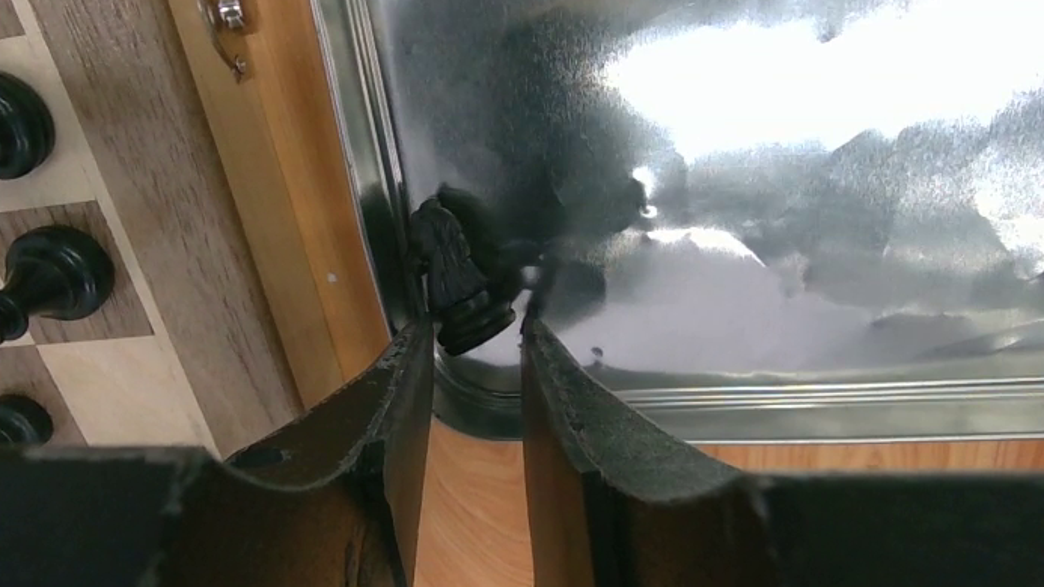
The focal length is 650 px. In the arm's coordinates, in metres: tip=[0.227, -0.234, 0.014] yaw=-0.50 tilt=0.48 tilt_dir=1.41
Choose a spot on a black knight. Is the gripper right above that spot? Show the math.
Black knight: at (454, 264)
Going straight down, the gripper lands at: (477, 331)
Error right in the image ≈ -0.004 m
Error up in the image ≈ 0.018 m
Image right, in the arm's axes = (cos(yaw), sin(yaw)) = (cos(-0.50), sin(-0.50)) = (0.878, -0.479)
Image up, in the arm's axes = (-sin(yaw), cos(yaw)) = (0.479, 0.878)
Move = error right * image right + error up * image up = -0.004 * (0.878, -0.479) + 0.018 * (0.479, 0.878) = (0.005, 0.018) m
Target = tip + move = (0.227, -0.234) + (0.005, 0.018) = (0.232, -0.216) m
Distance to move = sqrt(0.005^2 + 0.018^2) = 0.019 m
Lined up (within 0.02 m)? 0.019 < 0.02, so yes
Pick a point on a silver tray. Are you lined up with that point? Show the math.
Silver tray: at (812, 188)
Going straight down, the gripper lands at: (477, 331)
Error right in the image ≈ 0.066 m
Error up in the image ≈ 0.038 m
Image right, in the arm's axes = (cos(yaw), sin(yaw)) = (cos(-0.50), sin(-0.50)) = (0.878, -0.479)
Image up, in the arm's axes = (-sin(yaw), cos(yaw)) = (0.479, 0.878)
Move = error right * image right + error up * image up = 0.066 * (0.878, -0.479) + 0.038 * (0.479, 0.878) = (0.076, 0.002) m
Target = tip + move = (0.227, -0.234) + (0.076, 0.002) = (0.303, -0.232) m
Distance to move = sqrt(0.076^2 + 0.002^2) = 0.076 m
Lined up (within 0.02 m)? 0.076 >= 0.02, so no
